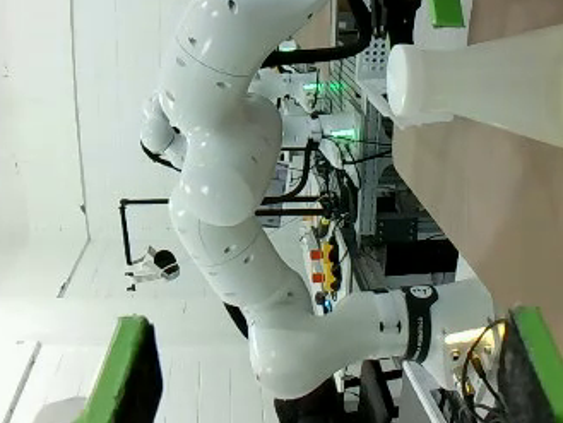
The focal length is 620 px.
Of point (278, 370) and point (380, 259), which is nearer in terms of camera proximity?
point (278, 370)

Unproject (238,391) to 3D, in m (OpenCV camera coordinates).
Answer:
(-0.267, 1.110, 3.726)

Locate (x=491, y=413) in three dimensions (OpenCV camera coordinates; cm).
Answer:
(32.9, 32.5, 91.3)

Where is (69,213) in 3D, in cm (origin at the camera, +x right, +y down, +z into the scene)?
(-168.3, 3.2, 474.1)

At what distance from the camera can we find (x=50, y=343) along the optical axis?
3810 mm

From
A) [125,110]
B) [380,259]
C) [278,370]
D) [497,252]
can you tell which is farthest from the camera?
[125,110]

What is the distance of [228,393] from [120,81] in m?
2.350

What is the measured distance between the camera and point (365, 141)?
77.32 inches

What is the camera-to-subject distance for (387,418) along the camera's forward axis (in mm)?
2598

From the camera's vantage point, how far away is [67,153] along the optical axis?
4.563 metres

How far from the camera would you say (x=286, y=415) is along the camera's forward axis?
3381 millimetres

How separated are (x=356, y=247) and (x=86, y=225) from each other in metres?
3.202

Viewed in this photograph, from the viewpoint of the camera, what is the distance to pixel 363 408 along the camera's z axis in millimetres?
2934

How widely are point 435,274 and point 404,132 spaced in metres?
1.877

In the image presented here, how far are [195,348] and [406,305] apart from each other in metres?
3.275

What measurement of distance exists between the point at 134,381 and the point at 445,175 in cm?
74.2

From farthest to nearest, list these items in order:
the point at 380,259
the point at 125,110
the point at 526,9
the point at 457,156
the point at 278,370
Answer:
the point at 125,110, the point at 380,259, the point at 278,370, the point at 457,156, the point at 526,9

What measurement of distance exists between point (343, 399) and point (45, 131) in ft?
9.619

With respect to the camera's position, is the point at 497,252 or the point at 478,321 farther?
the point at 478,321

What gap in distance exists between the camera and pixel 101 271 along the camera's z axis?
468.1 centimetres

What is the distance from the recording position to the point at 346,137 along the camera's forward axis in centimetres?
203.5

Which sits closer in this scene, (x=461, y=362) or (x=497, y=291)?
(x=497, y=291)

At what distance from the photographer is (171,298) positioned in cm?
450.4
